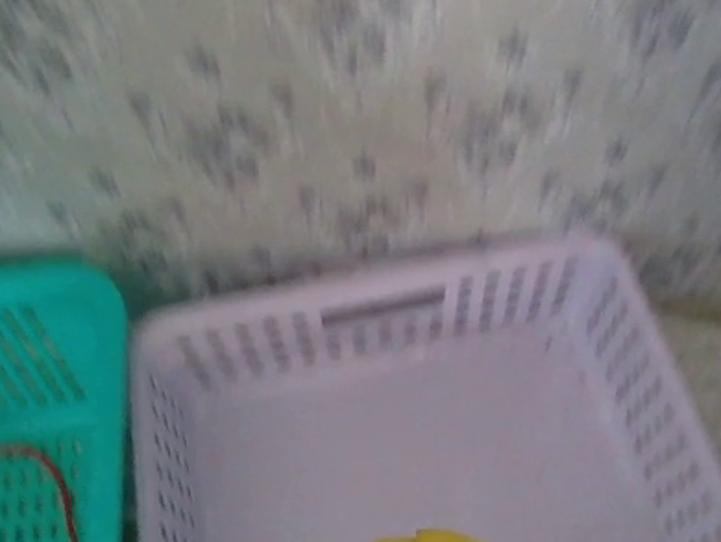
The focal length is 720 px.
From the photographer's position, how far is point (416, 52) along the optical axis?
275 mm

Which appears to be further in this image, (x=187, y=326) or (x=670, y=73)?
(x=187, y=326)

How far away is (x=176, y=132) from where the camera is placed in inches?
12.00

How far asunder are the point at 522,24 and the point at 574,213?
0.130 metres

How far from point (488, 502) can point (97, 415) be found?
0.205 m

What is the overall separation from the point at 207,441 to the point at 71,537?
8.4 centimetres

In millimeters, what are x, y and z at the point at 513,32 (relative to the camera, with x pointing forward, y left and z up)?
(269, -57, 89)

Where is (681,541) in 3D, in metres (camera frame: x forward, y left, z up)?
(0.343, -0.159, -0.134)

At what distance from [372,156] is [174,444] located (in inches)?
7.06

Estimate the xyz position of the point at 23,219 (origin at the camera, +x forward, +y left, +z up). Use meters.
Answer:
(0.349, 0.158, 0.024)

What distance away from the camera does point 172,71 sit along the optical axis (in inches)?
10.95

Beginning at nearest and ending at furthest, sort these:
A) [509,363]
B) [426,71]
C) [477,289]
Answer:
[426,71]
[477,289]
[509,363]

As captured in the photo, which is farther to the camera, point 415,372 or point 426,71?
point 415,372

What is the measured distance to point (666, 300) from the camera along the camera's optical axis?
449 millimetres

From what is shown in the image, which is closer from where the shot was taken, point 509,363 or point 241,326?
point 241,326

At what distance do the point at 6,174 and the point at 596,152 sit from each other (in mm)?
262

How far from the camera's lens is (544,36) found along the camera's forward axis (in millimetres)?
270

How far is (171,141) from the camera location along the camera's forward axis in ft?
1.017

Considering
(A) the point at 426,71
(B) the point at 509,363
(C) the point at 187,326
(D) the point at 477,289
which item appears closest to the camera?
(A) the point at 426,71

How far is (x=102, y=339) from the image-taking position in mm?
333

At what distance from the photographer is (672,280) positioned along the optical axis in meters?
0.433

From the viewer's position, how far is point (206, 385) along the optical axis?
0.409 metres

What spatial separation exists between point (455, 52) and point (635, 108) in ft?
0.287
